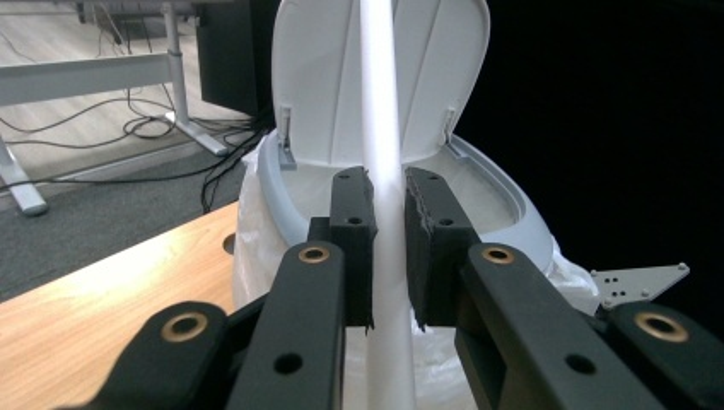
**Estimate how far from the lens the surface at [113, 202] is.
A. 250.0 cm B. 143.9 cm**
B

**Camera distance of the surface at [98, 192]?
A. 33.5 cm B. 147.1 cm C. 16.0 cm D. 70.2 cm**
B

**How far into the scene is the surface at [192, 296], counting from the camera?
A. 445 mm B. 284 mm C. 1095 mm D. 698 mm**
A

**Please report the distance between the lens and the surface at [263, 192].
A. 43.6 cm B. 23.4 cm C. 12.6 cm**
B

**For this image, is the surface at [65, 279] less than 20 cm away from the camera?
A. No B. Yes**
A

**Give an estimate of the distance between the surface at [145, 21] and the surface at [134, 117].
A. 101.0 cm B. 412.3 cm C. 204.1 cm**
A

